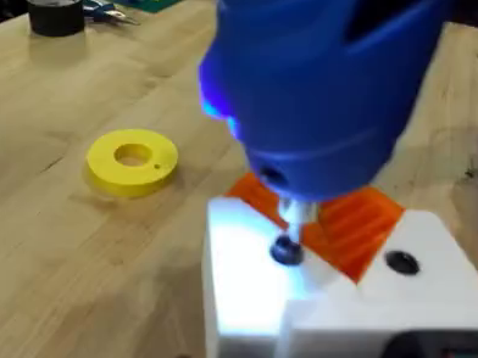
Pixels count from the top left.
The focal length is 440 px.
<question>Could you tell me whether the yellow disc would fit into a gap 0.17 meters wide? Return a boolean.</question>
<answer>true</answer>
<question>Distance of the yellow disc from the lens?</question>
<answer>around 0.450 meters</answer>
